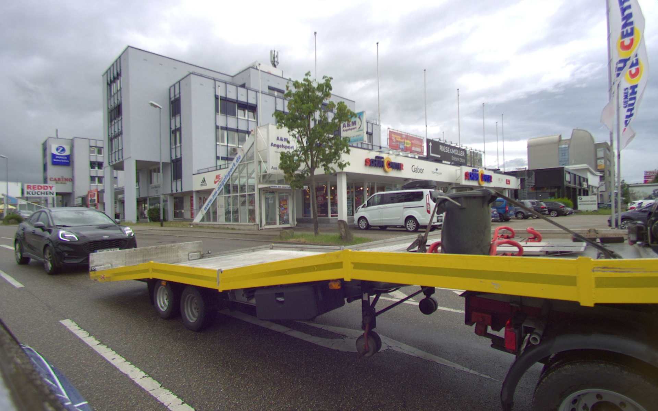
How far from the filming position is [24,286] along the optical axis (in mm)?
6595

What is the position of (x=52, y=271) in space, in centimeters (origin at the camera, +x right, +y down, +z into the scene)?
(-603, 146, 760)

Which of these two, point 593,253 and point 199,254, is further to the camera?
point 199,254

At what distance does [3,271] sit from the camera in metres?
8.36

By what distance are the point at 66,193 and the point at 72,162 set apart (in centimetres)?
658

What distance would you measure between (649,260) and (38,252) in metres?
10.8

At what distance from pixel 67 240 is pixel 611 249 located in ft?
30.8

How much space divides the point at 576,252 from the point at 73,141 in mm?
86635

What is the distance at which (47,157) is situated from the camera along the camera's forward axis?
69.9 metres

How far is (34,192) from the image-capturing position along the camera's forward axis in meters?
51.2

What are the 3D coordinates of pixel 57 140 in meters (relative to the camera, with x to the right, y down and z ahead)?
(-54.56, -12.75, 70.11)

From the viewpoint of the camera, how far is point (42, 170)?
7568 cm

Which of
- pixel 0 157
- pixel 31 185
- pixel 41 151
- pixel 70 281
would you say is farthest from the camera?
pixel 41 151

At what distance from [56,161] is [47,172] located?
3.13 meters

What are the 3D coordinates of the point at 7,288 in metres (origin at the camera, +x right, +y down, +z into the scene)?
(-5.98, 1.55, 6.45)

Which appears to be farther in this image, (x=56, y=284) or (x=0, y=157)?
(x=0, y=157)

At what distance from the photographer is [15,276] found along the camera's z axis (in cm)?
756

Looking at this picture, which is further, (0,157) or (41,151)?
(41,151)

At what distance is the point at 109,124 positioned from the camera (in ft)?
126

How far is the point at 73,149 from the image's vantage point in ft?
230

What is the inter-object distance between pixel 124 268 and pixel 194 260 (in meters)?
1.39

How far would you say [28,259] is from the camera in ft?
30.3

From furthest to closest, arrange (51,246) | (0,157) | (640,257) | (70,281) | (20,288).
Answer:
(0,157) > (51,246) > (70,281) > (20,288) > (640,257)
